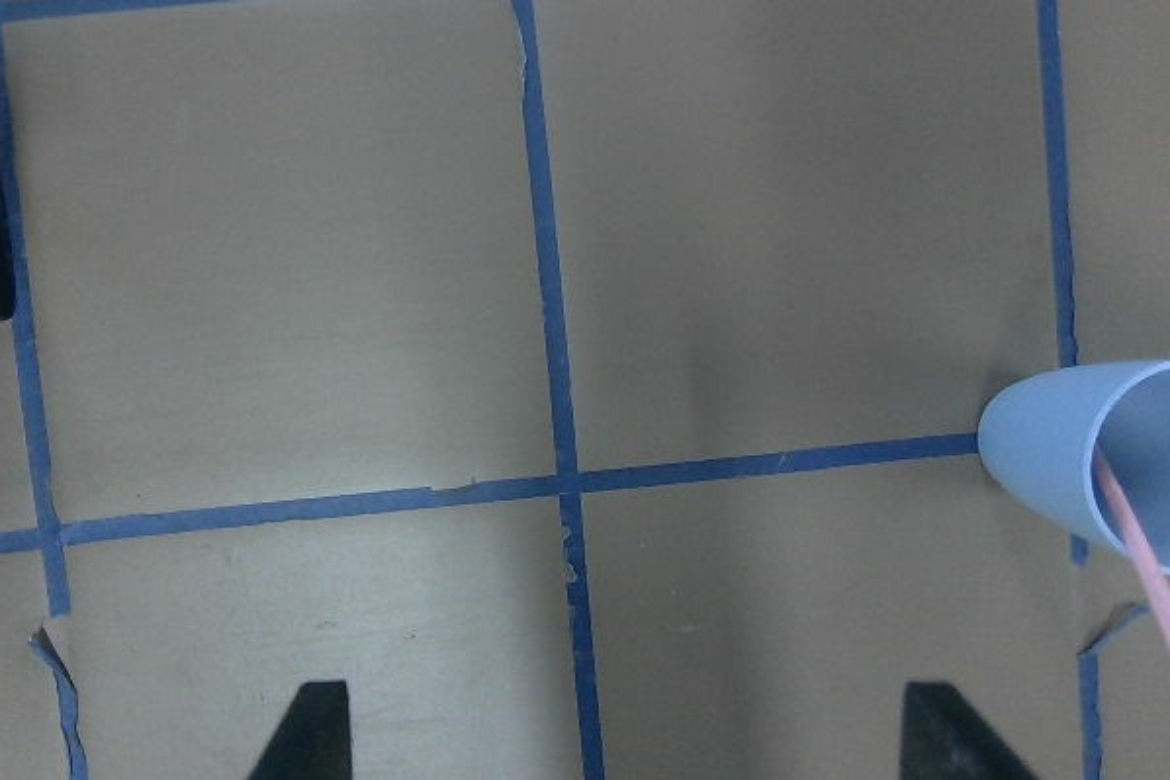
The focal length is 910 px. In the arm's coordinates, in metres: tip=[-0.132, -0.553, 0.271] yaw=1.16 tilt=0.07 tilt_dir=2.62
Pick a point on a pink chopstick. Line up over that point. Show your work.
Pink chopstick: pixel (1141, 560)
Going straight down, the gripper lands at: (571, 478)
Offset right in the image ≈ 0.211 m
Offset up in the image ≈ -0.018 m
Image right, in the arm's axes = (cos(yaw), sin(yaw)) = (cos(1.16), sin(1.16)) = (0.399, 0.917)
Image up, in the arm's axes = (-sin(yaw), cos(yaw)) = (-0.917, 0.399)
Move = offset right · image right + offset up · image up = 0.211 · (0.399, 0.917) + (-0.018) · (-0.917, 0.399) = (0.101, 0.186) m
Target = tip + move = (-0.132, -0.553) + (0.101, 0.186) = (-0.031, -0.367) m
Length of the move = √(0.101² + 0.186²) = 0.212 m
Lined up before the move (within 0.02 m)? 0.212 ≥ 0.02, so no
